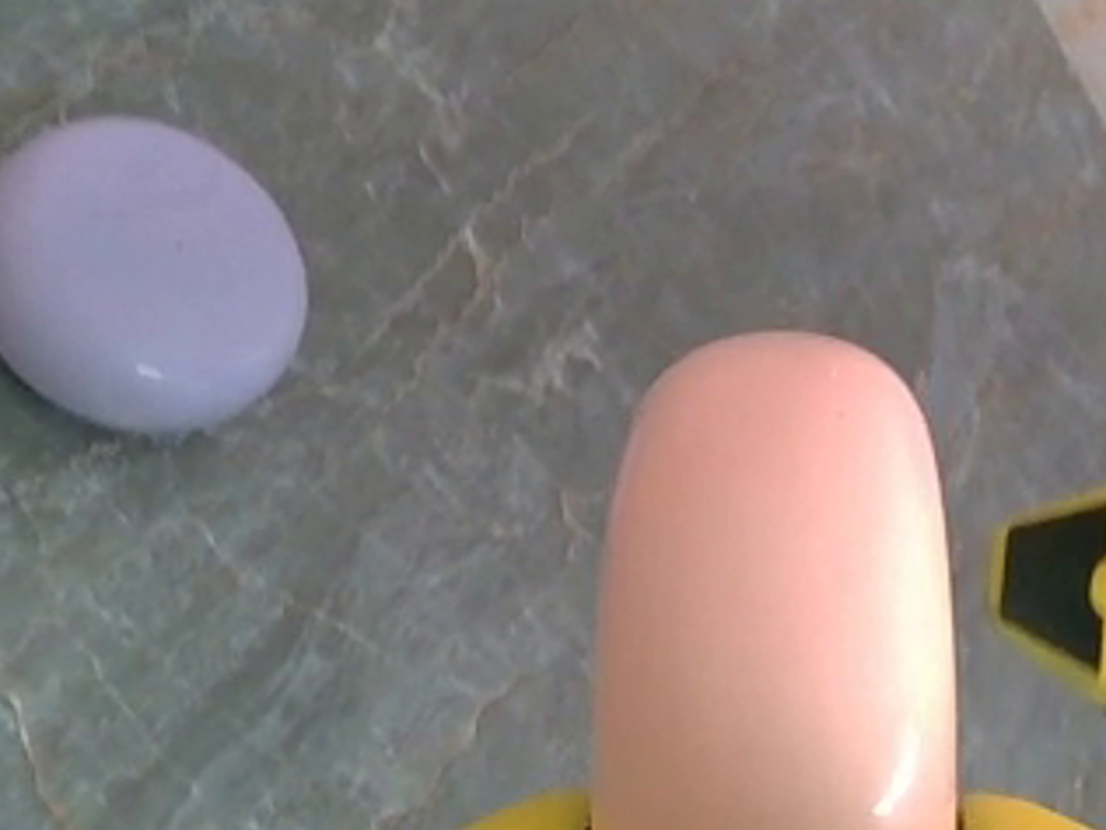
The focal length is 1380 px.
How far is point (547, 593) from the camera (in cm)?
25.6
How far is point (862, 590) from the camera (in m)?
0.072
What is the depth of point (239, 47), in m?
0.254
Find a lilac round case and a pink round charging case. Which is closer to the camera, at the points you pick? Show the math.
Lilac round case: at (134, 271), depth ≈ 19.7 cm
Pink round charging case: at (775, 702), depth ≈ 6.8 cm
Depths: 6.8 < 19.7
Closer to the camera: pink round charging case
